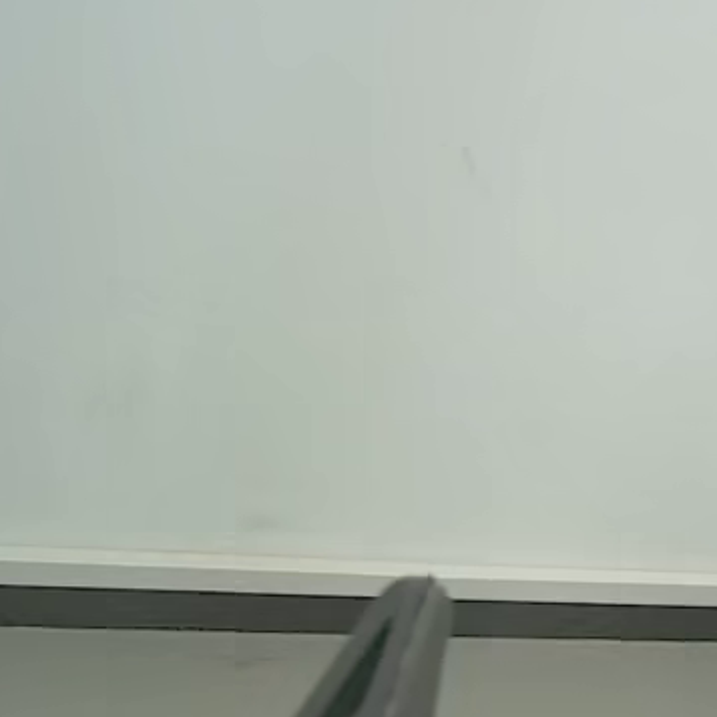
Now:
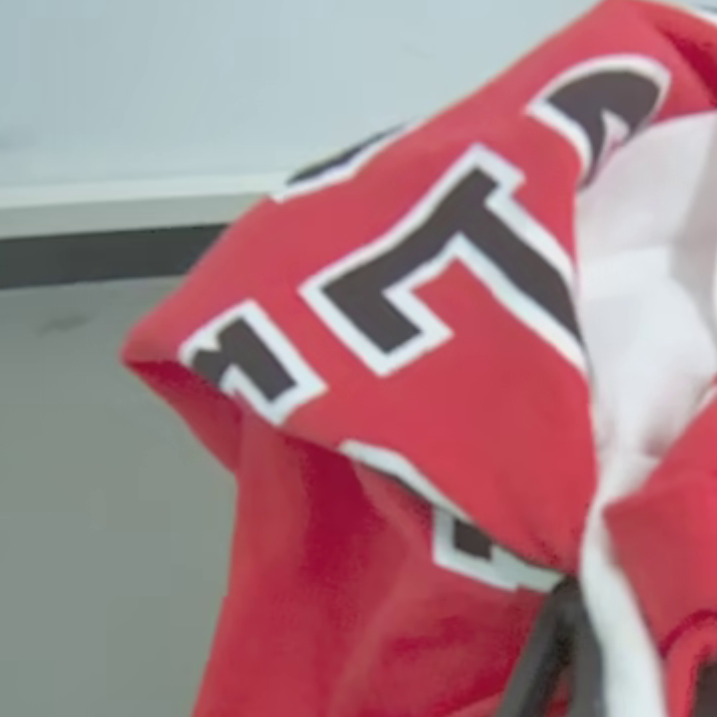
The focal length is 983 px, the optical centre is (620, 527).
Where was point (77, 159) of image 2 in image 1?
[298, 539]
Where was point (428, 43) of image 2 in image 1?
[569, 482]
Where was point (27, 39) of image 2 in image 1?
[292, 456]
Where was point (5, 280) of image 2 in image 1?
[213, 621]
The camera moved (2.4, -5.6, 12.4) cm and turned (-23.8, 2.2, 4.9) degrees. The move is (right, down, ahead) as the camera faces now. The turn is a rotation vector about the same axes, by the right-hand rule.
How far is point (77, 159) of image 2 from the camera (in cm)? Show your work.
In image 1: (298, 539)
Lens distortion: too large to triangulate
Depth: about 52.8 cm
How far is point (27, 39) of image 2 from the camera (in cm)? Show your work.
In image 1: (292, 456)
Lens distortion: too large to triangulate
Depth: about 46.9 cm
